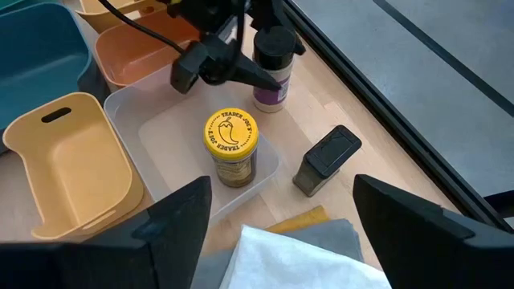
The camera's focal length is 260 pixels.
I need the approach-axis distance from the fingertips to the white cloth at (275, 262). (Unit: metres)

0.111

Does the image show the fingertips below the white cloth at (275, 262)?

No

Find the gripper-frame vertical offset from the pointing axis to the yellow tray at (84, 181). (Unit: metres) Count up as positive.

-0.099

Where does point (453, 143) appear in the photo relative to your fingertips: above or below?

Above

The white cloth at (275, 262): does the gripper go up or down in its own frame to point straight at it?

down

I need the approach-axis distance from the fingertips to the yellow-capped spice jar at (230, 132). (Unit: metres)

0.124

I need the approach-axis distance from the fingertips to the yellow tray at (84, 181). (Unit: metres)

0.190

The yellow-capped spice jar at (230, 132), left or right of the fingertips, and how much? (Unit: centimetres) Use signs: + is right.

-3.3

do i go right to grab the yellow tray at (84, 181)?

No

